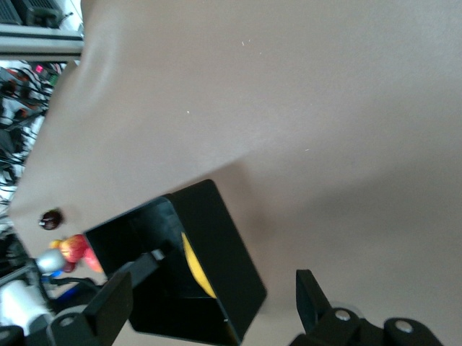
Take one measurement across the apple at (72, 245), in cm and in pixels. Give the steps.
Real size: about 6.2 cm
Edge pixels: (69, 238), (79, 259)
Size in pixels = sqrt((79 - 69)^2 + (259 - 238)^2) = 23 px
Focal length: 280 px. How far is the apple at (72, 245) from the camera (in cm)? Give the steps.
Depth = focal length * real size / size in pixels = 280 * 6.2 / 23 = 75.5 cm
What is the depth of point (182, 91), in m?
0.43
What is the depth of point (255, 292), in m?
0.44
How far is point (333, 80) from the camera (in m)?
0.30
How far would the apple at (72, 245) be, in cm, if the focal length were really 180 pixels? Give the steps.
Depth = focal length * real size / size in pixels = 180 * 6.2 / 23 = 48.5 cm
